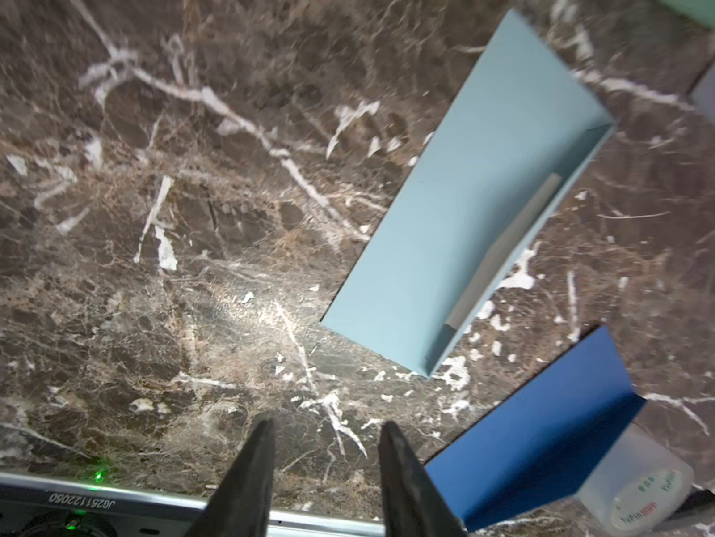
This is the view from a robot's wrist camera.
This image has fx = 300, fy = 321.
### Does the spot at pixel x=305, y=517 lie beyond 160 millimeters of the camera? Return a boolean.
true

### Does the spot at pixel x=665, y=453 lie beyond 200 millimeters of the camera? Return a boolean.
true

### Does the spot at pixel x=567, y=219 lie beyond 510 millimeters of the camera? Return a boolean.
false

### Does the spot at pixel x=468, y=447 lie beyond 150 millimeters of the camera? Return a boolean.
true

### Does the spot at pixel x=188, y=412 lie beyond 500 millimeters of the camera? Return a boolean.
false

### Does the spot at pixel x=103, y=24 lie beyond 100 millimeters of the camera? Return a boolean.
true

